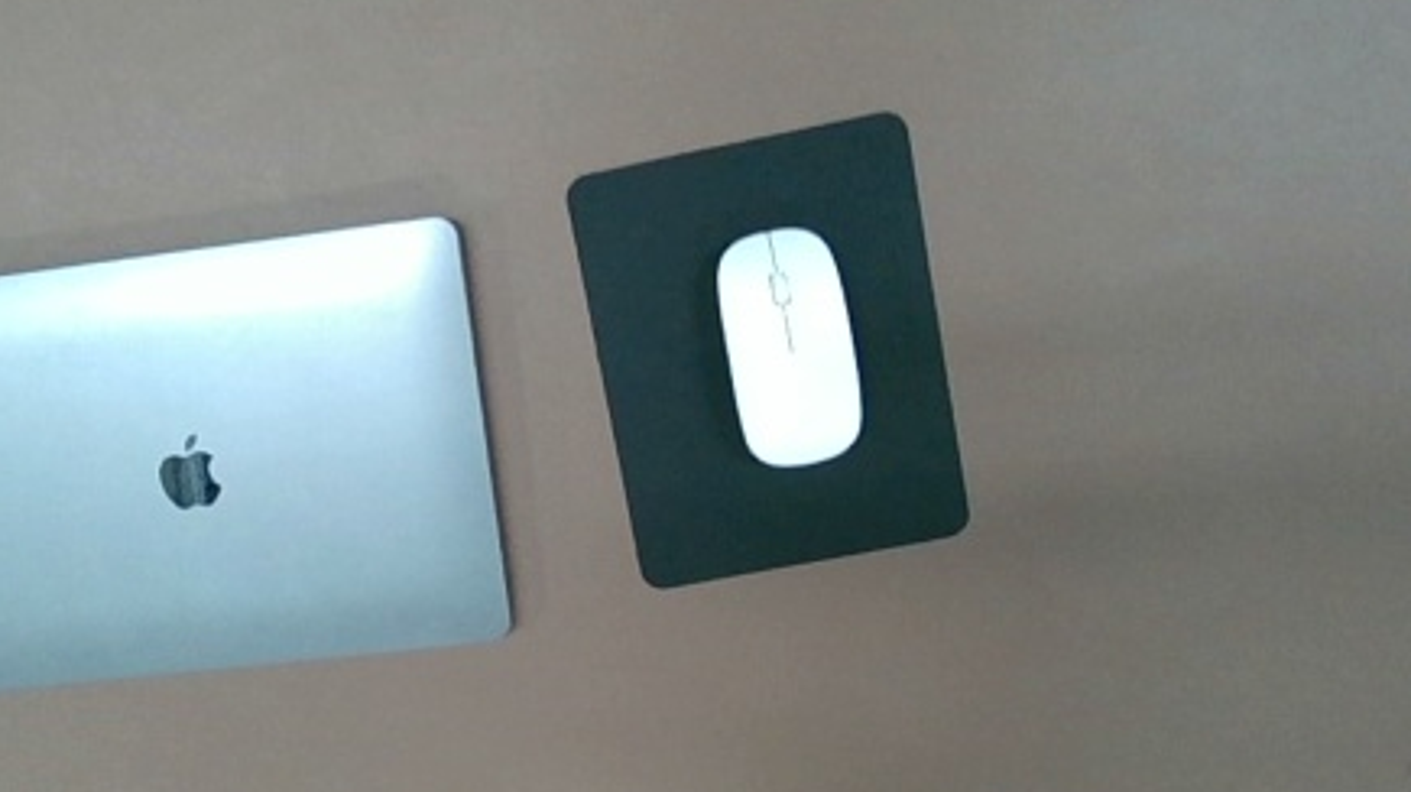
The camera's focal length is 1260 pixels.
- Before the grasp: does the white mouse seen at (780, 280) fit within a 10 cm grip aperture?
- yes
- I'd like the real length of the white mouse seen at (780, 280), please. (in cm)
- The actual length of the white mouse seen at (780, 280) is close to 11.1 cm.
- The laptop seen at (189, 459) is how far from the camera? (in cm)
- The laptop seen at (189, 459) sits 63.2 cm from the camera.
